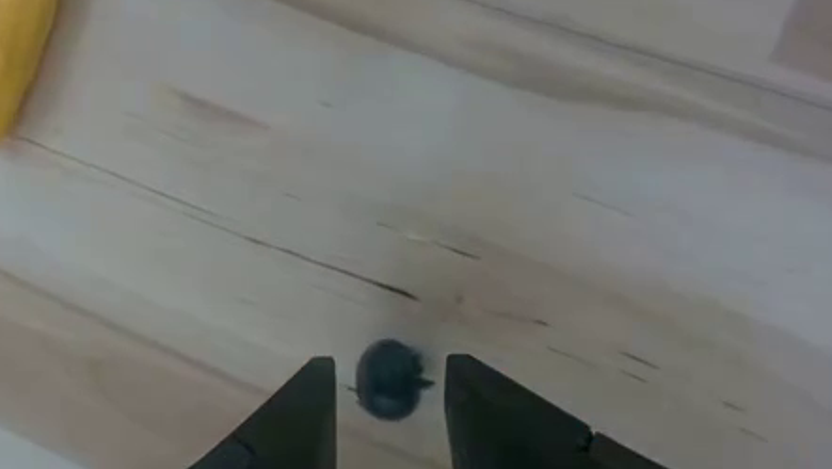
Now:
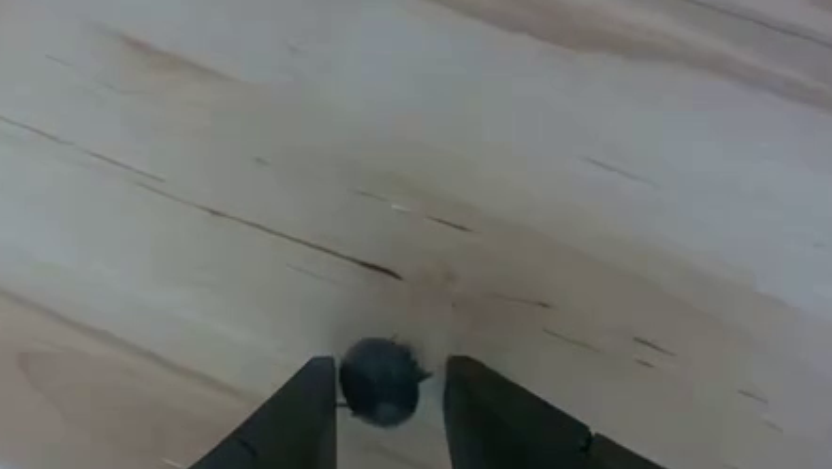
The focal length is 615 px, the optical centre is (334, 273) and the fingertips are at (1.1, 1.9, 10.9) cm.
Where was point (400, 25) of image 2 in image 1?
[417, 84]
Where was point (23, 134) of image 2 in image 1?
[97, 175]
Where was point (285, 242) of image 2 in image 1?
[314, 266]
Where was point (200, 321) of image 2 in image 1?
[238, 333]
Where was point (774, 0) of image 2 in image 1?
[738, 59]
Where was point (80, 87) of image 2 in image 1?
[146, 136]
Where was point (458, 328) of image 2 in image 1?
[464, 343]
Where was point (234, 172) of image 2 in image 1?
[273, 206]
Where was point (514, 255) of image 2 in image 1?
[516, 279]
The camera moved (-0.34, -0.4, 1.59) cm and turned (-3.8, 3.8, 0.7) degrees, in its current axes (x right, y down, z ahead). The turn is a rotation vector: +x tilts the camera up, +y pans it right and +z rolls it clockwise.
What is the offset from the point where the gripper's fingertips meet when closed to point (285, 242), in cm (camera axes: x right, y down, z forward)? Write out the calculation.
Same point in image 1: (314, 266)
Lens distortion: small
With the camera's turn undone = (314, 266) rotated by (3.8, -3.8, -0.7) degrees = (273, 225)
Shift in y = 225 - 242 = -17 px
Pixels from centre = 225 - 273 = -48 px
Depth = (focal length * move down - pixels from centre * move ahead) / shift = (615 * (-0.4) - (-48) * 1.59) / (-17) = (-246 - (-76.32)) / (-17) = -169.68 / (-17) = 10.0 cm
Right of the camera = (x - centre x) * depth / focal length = (285 - 334) * 10.0 / 615 = -0.8 cm
Down from the camera = (y - centre y) * depth / focal length = (242 - 273) * 10.0 / 615 = -0.5 cm
Offset = (right, down, depth) - fingertips = (-0.8, -0.5, 10.0) - (1.1, 1.9, 10.9) = (-1.9, -2.4, -0.9) cm
Is that point where the fingertips would close? no
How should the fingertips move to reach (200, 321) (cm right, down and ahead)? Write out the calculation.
Same point in image 1: (238, 333)
Lens distortion: small
With the camera's turn undone = (238, 333) rotated by (3.8, -3.8, -0.7) degrees = (197, 294)
Shift in y = 294 - 321 = -27 px
Pixels from centre = 294 - 273 = 21 px
Depth = (focal length * move down - pixels from centre * move ahead) / shift = (615 * (-0.4) - 21 * 1.59) / (-27) = (-246 - 33.39) / (-27) = -279.39 / (-27) = 10.3 cm
Right of the camera = (x - centre x) * depth / focal length = (200 - 334) * 10.3 / 615 = -2.2 cm
Down from the camera = (y - centre y) * depth / focal length = (321 - 273) * 10.3 / 615 = 0.8 cm
Offset = (right, down, depth) - fingertips = (-2.2, 0.8, 10.3) - (1.1, 1.9, 10.9) = (-3.3, -1.1, -0.6) cm
Is that point where the fingertips would close? maybe
